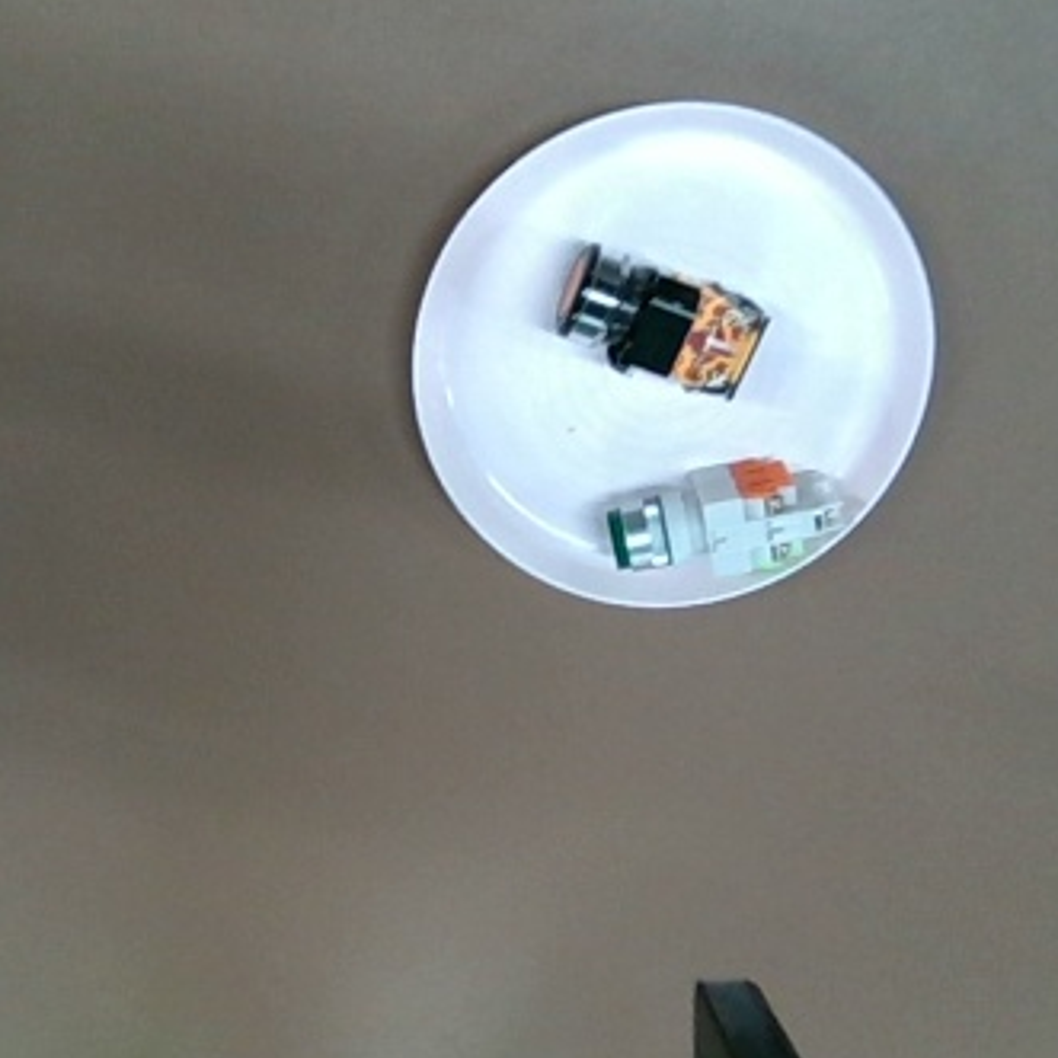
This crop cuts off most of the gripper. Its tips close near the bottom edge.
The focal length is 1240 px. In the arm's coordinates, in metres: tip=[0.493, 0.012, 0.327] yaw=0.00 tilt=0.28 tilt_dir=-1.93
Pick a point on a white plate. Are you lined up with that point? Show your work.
White plate: pixel (727, 193)
Where the gripper would land: (459, 398)
Offset right in the picture ≈ 0.093 m
Offset up in the picture ≈ 0.075 m
Picture right, in the arm's axes = (cos(yaw), sin(yaw)) = (cos(0.00), sin(0.00)) = (1.000, 0.000)
Picture up, in the arm's axes = (-sin(yaw), cos(yaw)) = (0.000, 1.000)
Move = offset right · picture right + offset up · picture up = 0.093 · (1.000, 0.000) + 0.075 · (0.000, 1.000) = (0.093, 0.075) m
Target = tip + move = (0.493, 0.012) + (0.093, 0.075) = (0.586, 0.087) m
Length of the move = √(0.093² + 0.075²) = 0.119 m
Lined up (within 0.02 m)? 0.119 ≥ 0.02, so no
